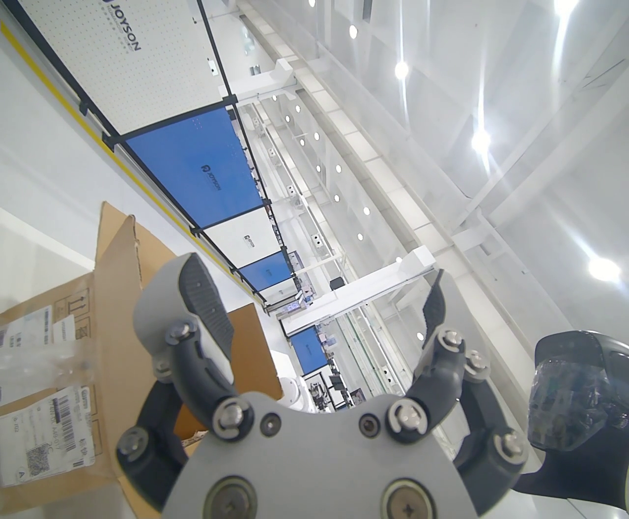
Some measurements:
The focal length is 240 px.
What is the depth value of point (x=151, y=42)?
1.51 m
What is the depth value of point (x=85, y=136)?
1.59 m
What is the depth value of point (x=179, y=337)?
0.08 m
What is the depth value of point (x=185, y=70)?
1.74 m
